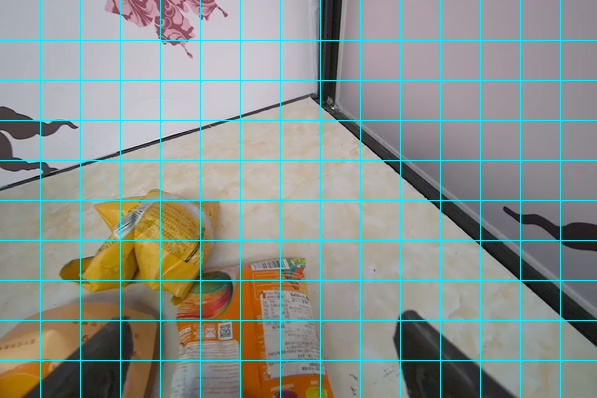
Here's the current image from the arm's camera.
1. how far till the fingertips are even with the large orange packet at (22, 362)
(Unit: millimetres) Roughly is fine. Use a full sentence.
The approach depth from the fingertips to the large orange packet at (22, 362) is about 51 mm.
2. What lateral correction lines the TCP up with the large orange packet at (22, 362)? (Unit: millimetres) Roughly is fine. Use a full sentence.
Compared with the fingertips, the large orange packet at (22, 362) sits off to the side by 160 mm left.
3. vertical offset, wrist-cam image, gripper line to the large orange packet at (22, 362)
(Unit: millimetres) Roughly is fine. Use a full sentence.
In the eye-in-hand camera, the up/down gap between the gripper's aim and the large orange packet at (22, 362) is 104 mm down.
